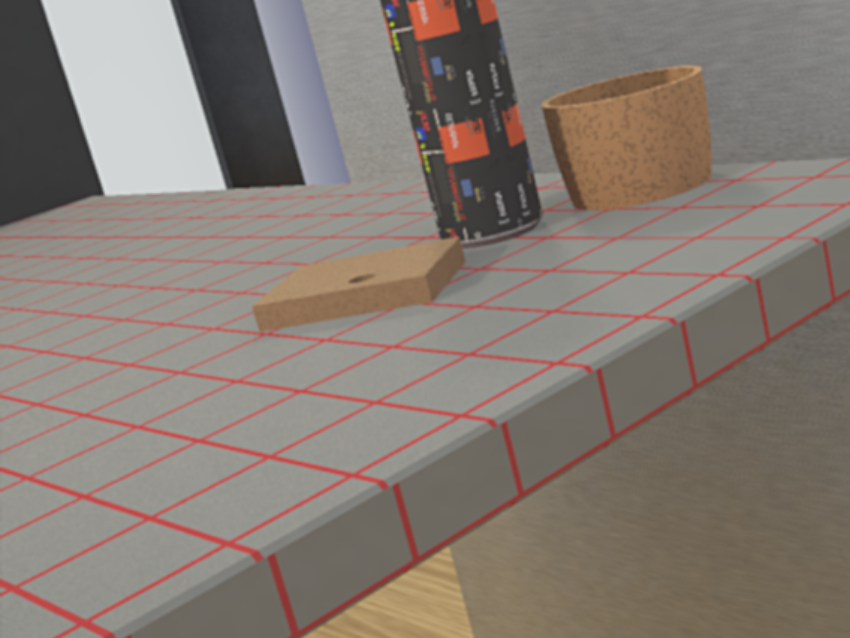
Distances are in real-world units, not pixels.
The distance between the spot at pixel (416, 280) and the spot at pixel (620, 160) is 13.7 centimeters.
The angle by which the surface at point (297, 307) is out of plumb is 0 deg.
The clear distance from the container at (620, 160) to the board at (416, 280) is 7.8 centimeters.
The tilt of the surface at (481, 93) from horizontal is 90 deg.
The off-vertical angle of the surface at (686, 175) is 10 deg.
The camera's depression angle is 15 deg.
